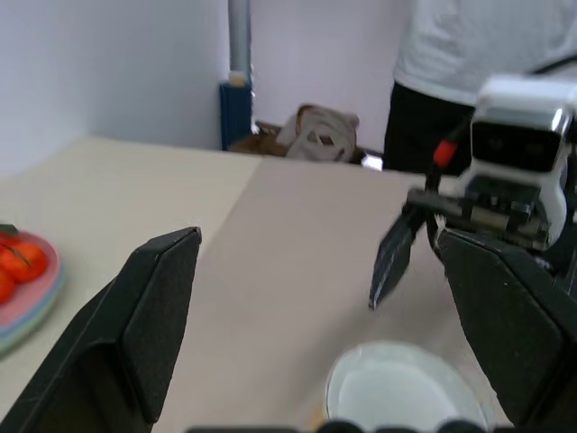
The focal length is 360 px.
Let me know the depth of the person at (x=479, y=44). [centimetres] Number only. 81.0
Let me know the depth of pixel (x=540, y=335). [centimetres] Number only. 6.3
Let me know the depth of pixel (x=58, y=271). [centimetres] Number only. 34.8
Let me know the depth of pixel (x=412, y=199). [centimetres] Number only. 21.8
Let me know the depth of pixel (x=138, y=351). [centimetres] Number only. 6.3
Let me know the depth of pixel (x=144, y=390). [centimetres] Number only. 6.5
